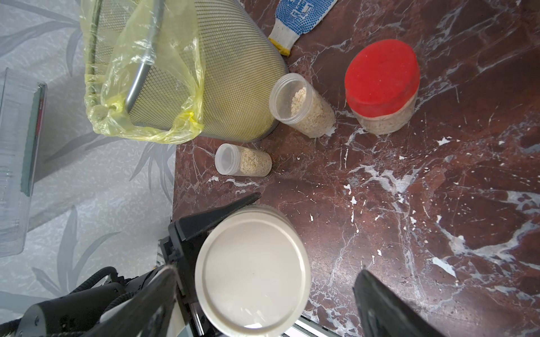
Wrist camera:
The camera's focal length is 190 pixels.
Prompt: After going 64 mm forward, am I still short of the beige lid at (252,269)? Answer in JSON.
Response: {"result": false}

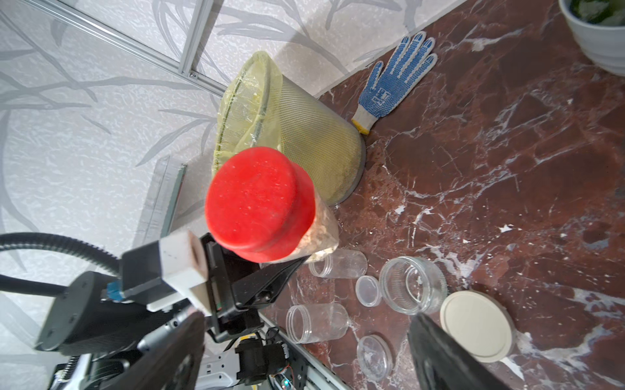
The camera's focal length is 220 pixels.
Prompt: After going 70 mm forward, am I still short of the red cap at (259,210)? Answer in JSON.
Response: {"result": false}

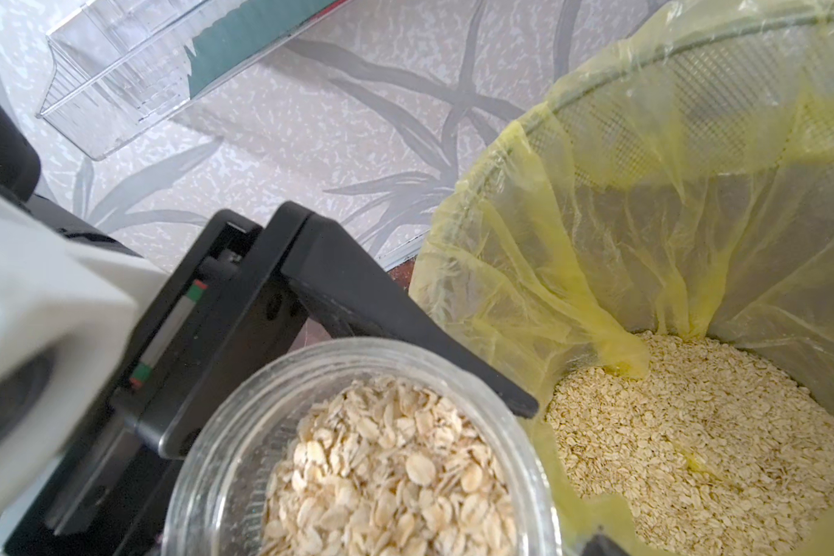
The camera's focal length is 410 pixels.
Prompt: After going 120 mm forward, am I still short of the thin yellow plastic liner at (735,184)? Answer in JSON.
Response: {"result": true}

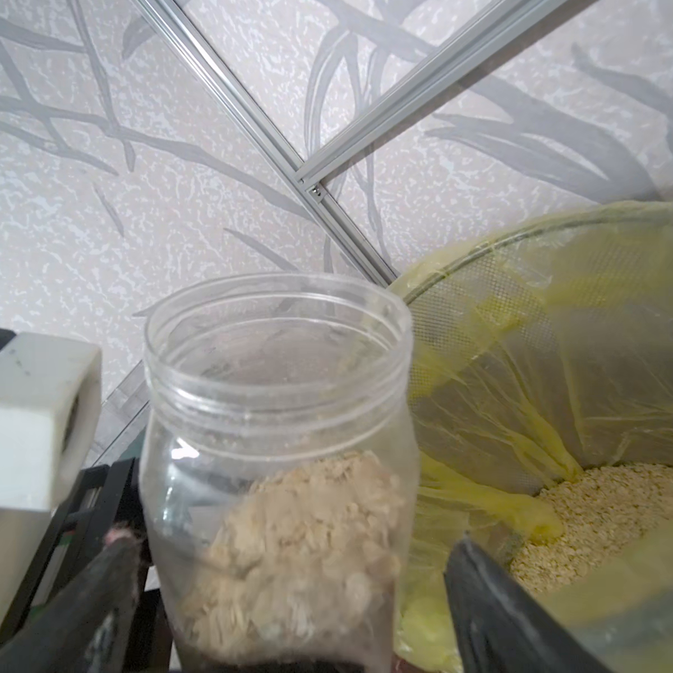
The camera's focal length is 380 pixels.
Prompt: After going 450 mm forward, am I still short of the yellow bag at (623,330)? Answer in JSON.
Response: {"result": false}

